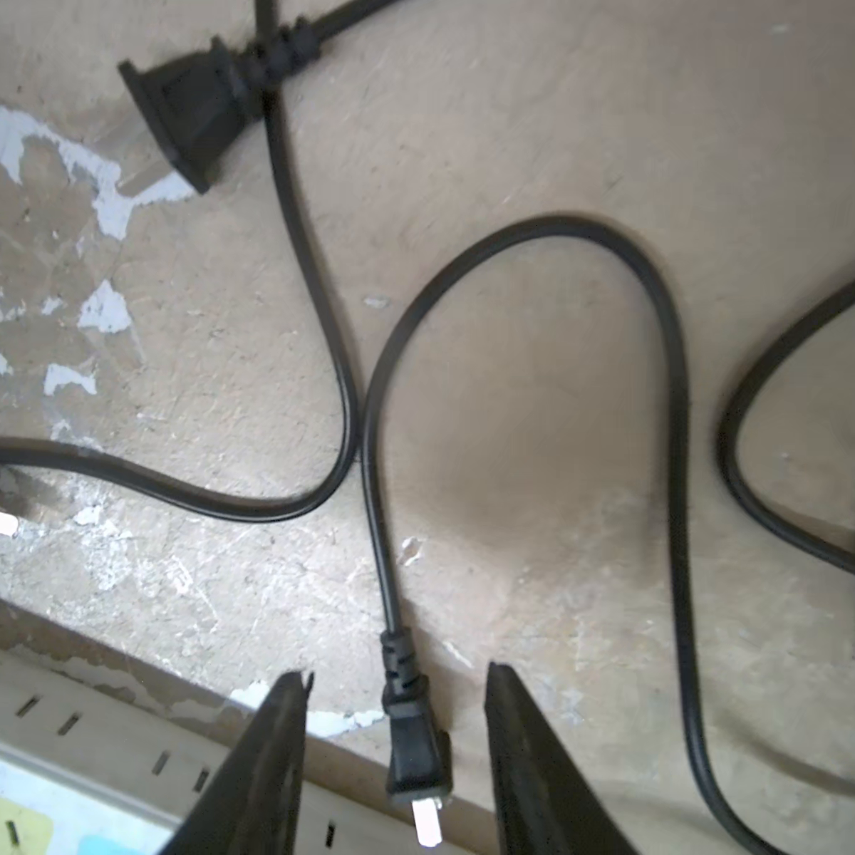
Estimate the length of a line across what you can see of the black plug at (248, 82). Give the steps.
Physical size ~ 4.5 cm
Edge pixels: (152, 133), (319, 46)
Size in the image = sqrt((319 - 152)**2 + (133 - 46)**2) = 188 px
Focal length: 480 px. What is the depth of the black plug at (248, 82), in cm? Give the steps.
Depth = focal length * physical size / size in the image = 480 * 4.5 / 188 = 11.5 cm
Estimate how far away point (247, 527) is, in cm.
14.8
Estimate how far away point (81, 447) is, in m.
0.145
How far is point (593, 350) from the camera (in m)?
0.137
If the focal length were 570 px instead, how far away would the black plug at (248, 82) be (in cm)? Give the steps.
Depth = focal length * physical size / size in the image = 570 * 4.5 / 188 = 13.6 cm
